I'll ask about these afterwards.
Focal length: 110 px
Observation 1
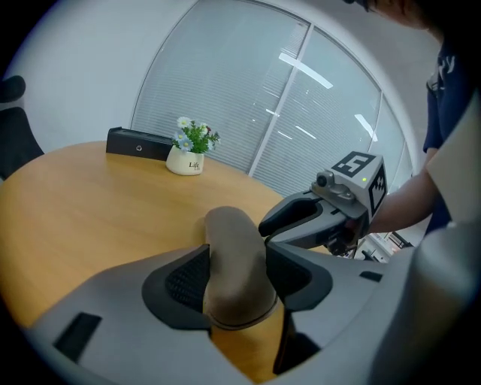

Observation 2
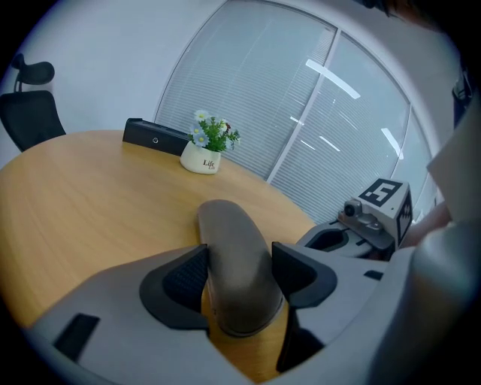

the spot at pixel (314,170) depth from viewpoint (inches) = 28.9
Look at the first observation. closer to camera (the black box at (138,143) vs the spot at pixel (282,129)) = black box at (138,143)
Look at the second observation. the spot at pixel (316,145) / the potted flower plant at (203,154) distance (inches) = 30.3
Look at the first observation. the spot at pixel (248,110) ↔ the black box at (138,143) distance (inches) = 27.8
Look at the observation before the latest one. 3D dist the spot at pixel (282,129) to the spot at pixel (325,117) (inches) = 16.4
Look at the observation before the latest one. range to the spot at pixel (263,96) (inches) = 26.2
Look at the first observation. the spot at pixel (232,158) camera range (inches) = 32.8
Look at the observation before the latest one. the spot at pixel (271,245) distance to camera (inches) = 3.5
